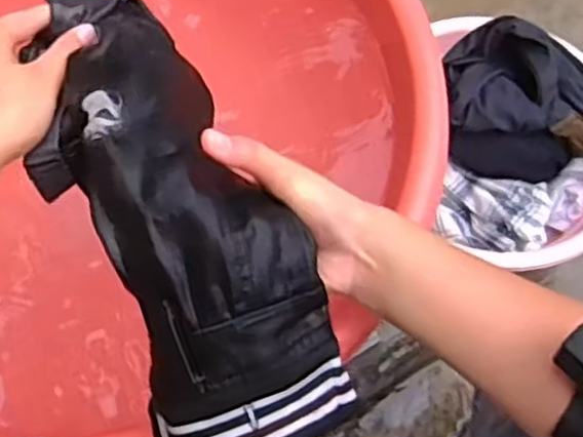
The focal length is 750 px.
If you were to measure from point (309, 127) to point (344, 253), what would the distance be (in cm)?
22.5

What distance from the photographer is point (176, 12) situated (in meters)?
0.699

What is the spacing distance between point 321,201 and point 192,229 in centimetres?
8.1

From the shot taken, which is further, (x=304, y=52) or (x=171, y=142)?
(x=304, y=52)

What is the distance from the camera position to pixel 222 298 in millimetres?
401

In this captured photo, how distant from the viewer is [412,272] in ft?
1.439

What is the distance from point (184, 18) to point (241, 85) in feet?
0.298

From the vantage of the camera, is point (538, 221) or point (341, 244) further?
point (538, 221)

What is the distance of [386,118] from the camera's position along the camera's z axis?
0.624 metres

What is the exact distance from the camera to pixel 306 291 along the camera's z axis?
16.72 inches

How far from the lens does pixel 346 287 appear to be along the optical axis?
1.491ft

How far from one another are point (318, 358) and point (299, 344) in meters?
0.016

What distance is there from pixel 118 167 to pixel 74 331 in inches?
8.35

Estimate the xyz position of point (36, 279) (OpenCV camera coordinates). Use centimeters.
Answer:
(-19.6, 4.7, 58.0)

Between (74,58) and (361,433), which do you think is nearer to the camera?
(74,58)

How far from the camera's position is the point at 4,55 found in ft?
1.407

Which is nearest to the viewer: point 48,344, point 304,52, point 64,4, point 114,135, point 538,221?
point 114,135

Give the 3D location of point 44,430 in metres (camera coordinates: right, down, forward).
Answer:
(-0.171, 0.147, 0.525)

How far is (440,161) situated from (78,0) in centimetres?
28.9

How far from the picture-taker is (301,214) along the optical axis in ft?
1.420

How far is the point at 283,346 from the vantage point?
416mm

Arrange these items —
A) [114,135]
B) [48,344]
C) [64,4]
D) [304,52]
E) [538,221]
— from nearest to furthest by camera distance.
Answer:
1. [114,135]
2. [64,4]
3. [48,344]
4. [304,52]
5. [538,221]

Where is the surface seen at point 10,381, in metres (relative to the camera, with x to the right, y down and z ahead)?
(-0.198, 0.115, 0.534)
